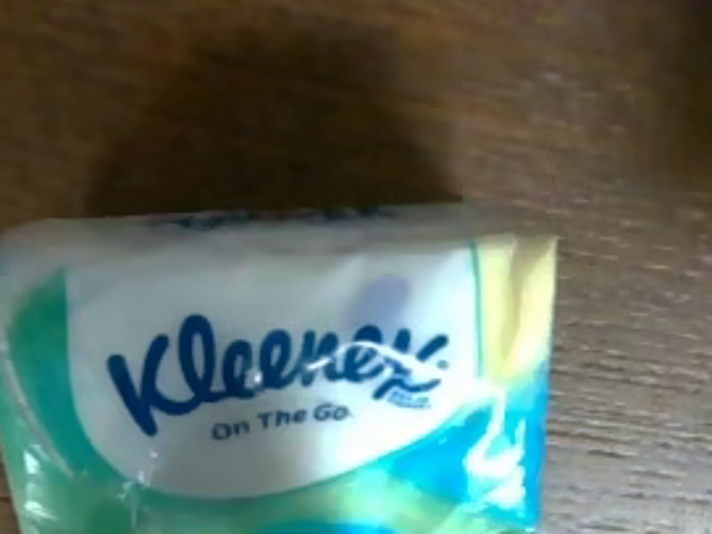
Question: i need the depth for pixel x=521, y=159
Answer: 10.3 cm

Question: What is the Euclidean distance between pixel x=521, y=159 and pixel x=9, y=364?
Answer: 6.2 cm

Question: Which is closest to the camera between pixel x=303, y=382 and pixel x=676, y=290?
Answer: pixel x=303, y=382

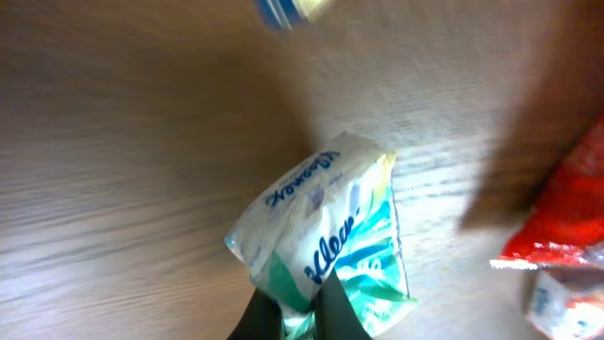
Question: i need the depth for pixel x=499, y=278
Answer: 19.4 cm

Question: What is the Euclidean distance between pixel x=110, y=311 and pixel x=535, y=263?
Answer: 19.9 cm

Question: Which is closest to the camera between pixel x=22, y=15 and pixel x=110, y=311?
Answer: pixel x=22, y=15

